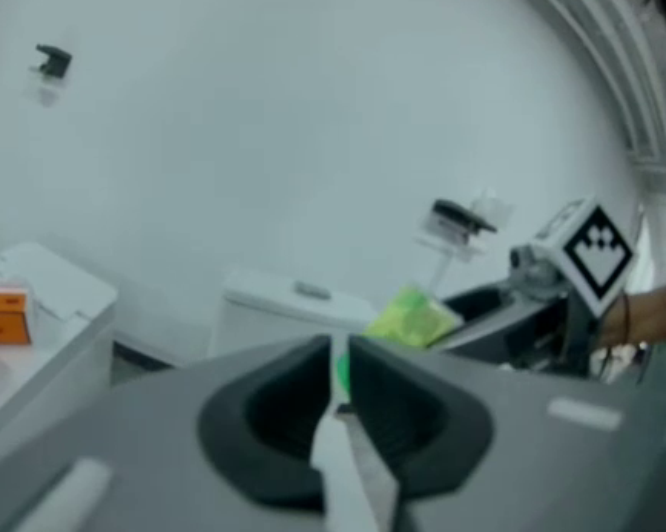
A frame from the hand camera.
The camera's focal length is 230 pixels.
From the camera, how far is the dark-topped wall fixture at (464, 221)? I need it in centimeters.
84.6 centimeters.
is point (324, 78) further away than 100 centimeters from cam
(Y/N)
N.
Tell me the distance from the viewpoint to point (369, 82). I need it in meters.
0.627 meters.
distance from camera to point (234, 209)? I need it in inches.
27.9 inches.
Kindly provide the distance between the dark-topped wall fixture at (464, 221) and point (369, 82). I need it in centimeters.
65.2 centimeters.
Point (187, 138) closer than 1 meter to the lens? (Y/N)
Y.
